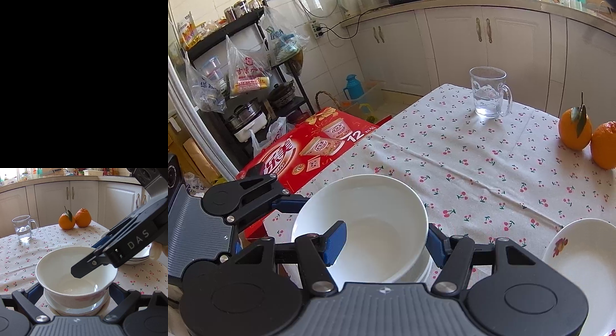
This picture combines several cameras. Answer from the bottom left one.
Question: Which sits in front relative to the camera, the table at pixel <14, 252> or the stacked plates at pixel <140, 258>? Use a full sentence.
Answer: Comparing how far the table at pixel <14, 252> and the stacked plates at pixel <140, 258> are from the camera, the nearer is the stacked plates.

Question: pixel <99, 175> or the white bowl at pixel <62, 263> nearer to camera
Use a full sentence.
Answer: Between pixel <99, 175> and the white bowl at pixel <62, 263>, the one closer to the camera is the white bowl at pixel <62, 263>.

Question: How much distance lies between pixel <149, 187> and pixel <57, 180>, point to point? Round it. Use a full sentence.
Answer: The distance separating pixel <149, 187> and pixel <57, 180> is roughly 113 centimeters.

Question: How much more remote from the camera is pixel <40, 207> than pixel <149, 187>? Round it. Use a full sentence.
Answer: Depth-wise, pixel <40, 207> exceeds pixel <149, 187> by 97 centimeters.

